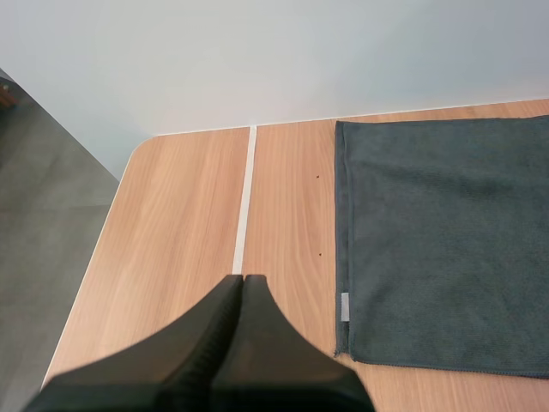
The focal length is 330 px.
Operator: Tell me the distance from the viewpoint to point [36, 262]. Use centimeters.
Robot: Depth: 133.5 cm.
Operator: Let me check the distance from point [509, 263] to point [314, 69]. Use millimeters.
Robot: Just about 339 mm.
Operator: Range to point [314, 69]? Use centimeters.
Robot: The depth is 46.1 cm.
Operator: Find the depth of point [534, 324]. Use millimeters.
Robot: It's about 329 mm away.
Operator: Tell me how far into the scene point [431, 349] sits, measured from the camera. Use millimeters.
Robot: 332 mm from the camera.
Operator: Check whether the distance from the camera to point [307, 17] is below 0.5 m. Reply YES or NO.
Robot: YES
